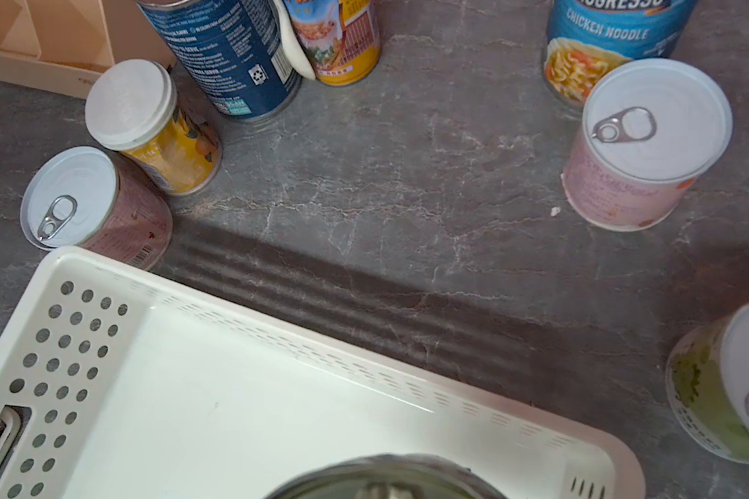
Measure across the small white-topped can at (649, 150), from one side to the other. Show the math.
Physical size ≈ 7.3 cm
Edges: (589, 96), (689, 186)
Size in the image = sqrt((689 - 589)^2 + (186 - 96)^2) = 135 px
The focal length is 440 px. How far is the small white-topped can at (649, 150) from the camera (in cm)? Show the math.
Distance from the camera = focal length * physical size / size in the image = 440 * 7.3 / 135 = 23.8 cm
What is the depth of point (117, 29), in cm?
35.3
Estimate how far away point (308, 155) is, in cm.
35.9
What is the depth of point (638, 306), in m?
0.279
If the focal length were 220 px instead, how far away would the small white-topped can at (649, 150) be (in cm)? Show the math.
Distance from the camera = focal length * physical size / size in the image = 220 * 7.3 / 135 = 11.9 cm
